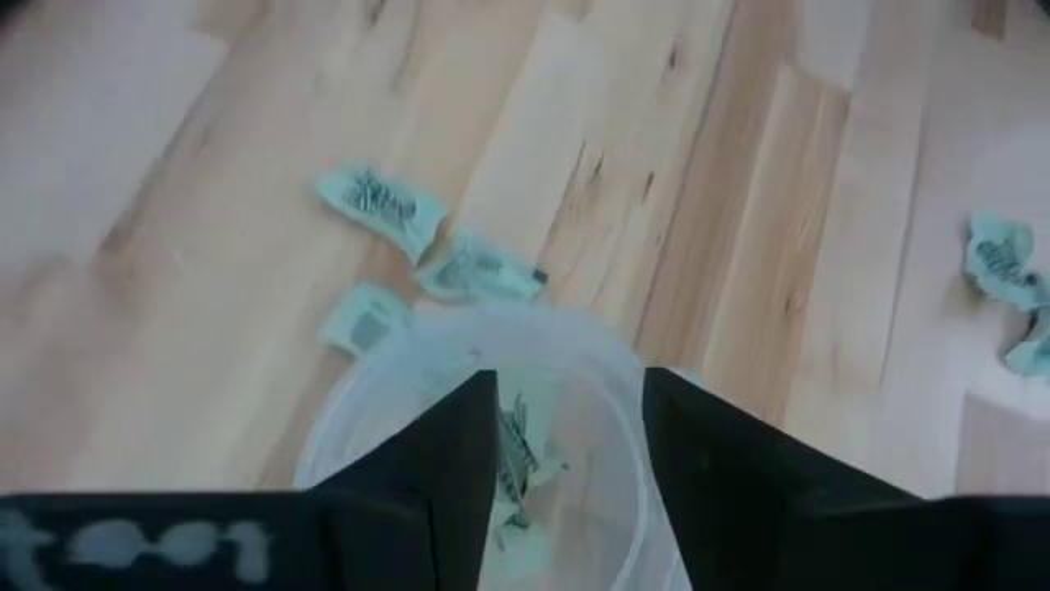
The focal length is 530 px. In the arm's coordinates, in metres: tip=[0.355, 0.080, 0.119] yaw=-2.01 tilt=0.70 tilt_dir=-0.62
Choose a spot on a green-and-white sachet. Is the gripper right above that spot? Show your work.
Green-and-white sachet: at (471, 273)
Going straight down, the gripper lands at: (512, 443)
Offset right in the image ~ -0.020 m
Offset up in the image ~ 0.073 m
Image right, in the arm's axes = (cos(yaw), sin(yaw)) = (cos(-2.01), sin(-2.01)) = (-0.425, -0.905)
Image up, in the arm's axes = (-sin(yaw), cos(yaw)) = (0.905, -0.425)
Move = offset right * image right + offset up * image up = -0.020 * (-0.425, -0.905) + 0.073 * (0.905, -0.425) = (0.075, -0.013) m
New position = tip + move = (0.355, 0.080) + (0.075, -0.013) = (0.430, 0.067) m
Distance to move = sqrt(0.075**2 + (-0.013)**2) = 0.076 m
Lined up (within 0.02 m)? 0.076 >= 0.02, so no
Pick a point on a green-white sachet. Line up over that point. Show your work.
Green-white sachet: at (399, 212)
Going straight down, the gripper lands at: (512, 443)
Offset right in the image ~ -0.053 m
Offset up in the image ~ 0.101 m
Image right, in the arm's axes = (cos(yaw), sin(yaw)) = (cos(-2.01), sin(-2.01)) = (-0.425, -0.905)
Image up, in the arm's axes = (-sin(yaw), cos(yaw)) = (0.905, -0.425)
Move = offset right * image right + offset up * image up = -0.053 * (-0.425, -0.905) + 0.101 * (0.905, -0.425) = (0.114, 0.005) m
New position = tip + move = (0.355, 0.080) + (0.114, 0.005) = (0.469, 0.085) m
Distance to move = sqrt(0.114**2 + 0.005**2) = 0.114 m
Lined up before moving (within 0.02 m)? 0.114 >= 0.02, so no
